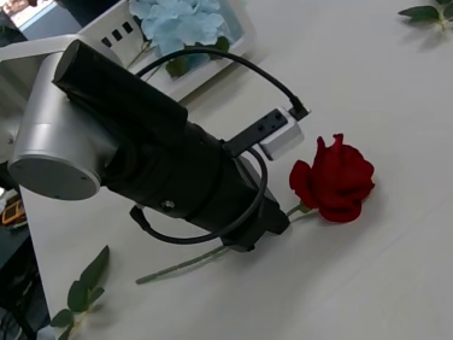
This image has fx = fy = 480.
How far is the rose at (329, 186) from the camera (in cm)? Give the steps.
True size ~ 7.9 cm
Edges: (309, 209), (359, 153)
Size in the image = sqrt((359 - 309)**2 + (209 - 153)**2) = 75 px
Distance from the camera = focal length * true size / size in the image = 480 * 7.9 / 75 = 50.6 cm
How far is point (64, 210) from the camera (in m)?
0.753
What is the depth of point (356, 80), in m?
0.639
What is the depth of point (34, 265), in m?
1.967
